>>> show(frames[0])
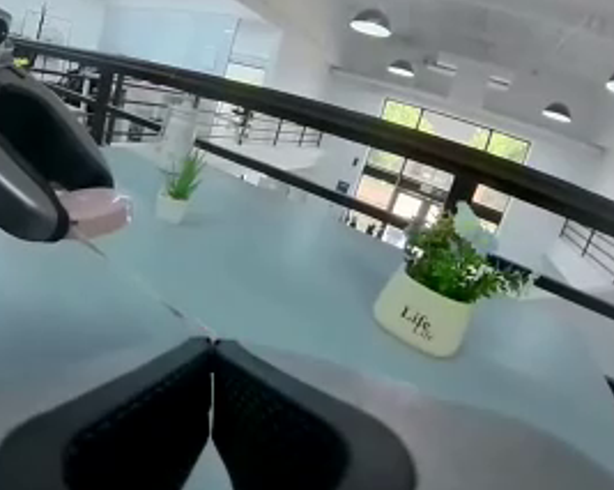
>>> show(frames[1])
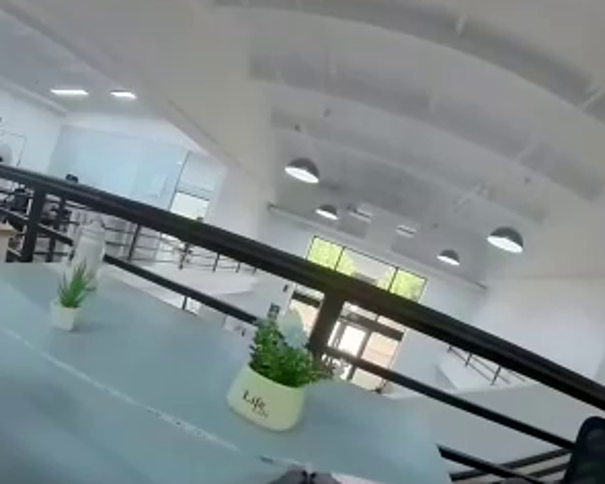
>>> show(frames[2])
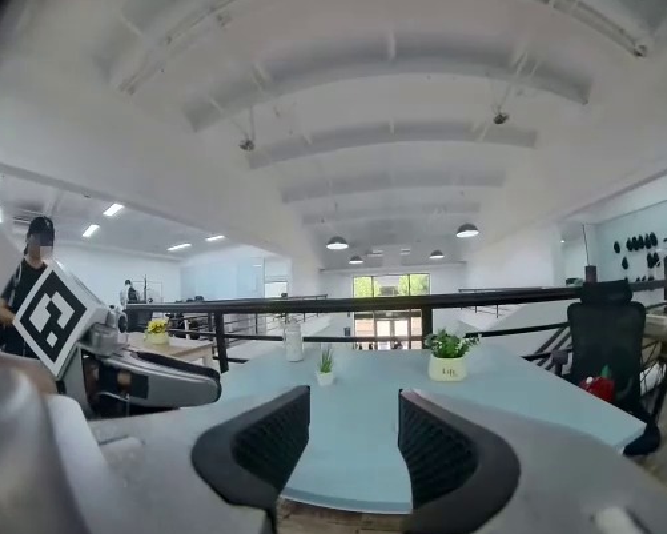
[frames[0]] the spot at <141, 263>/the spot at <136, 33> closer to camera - the spot at <141, 263>
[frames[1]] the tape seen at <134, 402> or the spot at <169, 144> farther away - the spot at <169, 144>
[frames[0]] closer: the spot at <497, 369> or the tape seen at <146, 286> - the tape seen at <146, 286>
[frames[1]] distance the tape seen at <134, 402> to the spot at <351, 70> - 460.8 centimeters
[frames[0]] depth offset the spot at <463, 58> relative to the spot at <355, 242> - 483.2 centimeters
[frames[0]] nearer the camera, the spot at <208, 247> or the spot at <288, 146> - the spot at <208, 247>
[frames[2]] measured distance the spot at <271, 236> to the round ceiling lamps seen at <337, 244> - 169.6 centimeters
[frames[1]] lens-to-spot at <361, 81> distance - 420.2 centimeters
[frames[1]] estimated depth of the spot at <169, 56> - 363.6 centimeters
